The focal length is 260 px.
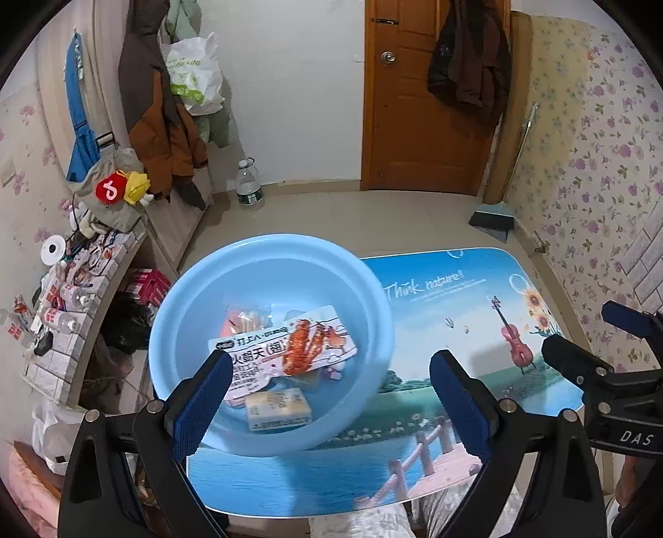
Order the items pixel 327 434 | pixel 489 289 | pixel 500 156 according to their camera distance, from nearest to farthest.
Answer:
pixel 327 434, pixel 489 289, pixel 500 156

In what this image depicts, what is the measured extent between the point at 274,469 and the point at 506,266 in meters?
0.515

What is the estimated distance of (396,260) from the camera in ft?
1.411

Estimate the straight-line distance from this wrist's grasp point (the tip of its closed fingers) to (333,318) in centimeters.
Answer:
17.3

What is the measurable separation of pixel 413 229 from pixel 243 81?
4.282ft

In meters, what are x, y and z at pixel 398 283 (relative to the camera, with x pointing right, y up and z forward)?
(0.107, -0.005, 0.397)

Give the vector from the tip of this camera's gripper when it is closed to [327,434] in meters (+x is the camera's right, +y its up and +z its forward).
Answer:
(-0.002, -0.083, 0.038)

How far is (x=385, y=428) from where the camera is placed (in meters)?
0.249

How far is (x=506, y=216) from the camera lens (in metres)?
1.263

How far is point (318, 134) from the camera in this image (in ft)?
4.425

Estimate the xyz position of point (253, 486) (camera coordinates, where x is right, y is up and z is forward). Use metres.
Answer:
(-0.085, -0.227, 0.203)

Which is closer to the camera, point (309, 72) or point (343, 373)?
point (343, 373)

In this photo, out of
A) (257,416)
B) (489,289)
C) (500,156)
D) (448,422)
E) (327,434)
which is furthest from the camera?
(500,156)

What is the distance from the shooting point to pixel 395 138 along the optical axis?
1.361 meters

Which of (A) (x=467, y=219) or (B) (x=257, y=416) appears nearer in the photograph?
(B) (x=257, y=416)

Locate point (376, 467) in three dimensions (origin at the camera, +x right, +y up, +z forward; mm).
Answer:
(50, -203, 219)

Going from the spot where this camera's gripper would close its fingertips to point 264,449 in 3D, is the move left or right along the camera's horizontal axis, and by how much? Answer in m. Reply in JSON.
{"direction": "left", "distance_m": 0.051}

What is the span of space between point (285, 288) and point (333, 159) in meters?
1.384

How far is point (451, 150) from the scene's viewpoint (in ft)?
4.577

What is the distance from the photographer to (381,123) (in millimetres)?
1285

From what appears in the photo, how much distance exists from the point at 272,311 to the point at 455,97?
4.920 ft

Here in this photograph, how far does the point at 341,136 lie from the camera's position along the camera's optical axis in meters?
1.368

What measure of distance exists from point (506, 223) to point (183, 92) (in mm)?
1812

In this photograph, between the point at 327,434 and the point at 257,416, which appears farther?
the point at 257,416

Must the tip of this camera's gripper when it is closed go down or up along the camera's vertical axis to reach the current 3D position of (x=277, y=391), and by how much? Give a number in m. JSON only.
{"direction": "down", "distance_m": 0.087}

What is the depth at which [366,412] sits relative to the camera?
0.864ft

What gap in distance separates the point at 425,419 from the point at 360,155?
155.4 centimetres
